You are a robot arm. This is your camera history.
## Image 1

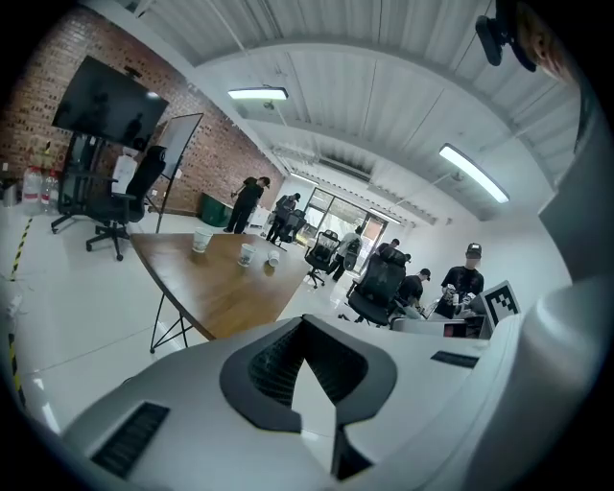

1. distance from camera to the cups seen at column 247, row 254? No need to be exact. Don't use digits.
sixty-three centimetres
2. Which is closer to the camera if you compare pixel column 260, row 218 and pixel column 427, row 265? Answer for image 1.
pixel column 427, row 265
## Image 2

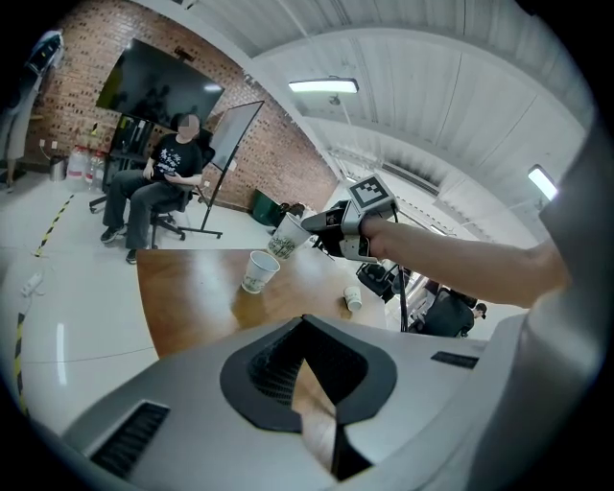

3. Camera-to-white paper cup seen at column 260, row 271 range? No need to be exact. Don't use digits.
thirty-one centimetres
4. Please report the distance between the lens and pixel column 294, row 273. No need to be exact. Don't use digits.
fifty-four centimetres
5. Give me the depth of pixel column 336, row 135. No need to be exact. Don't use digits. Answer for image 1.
two hundred thirty-five centimetres
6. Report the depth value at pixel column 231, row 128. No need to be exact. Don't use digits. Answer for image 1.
two hundred sixty-eight centimetres
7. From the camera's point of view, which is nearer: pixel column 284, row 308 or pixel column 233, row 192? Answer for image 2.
pixel column 284, row 308
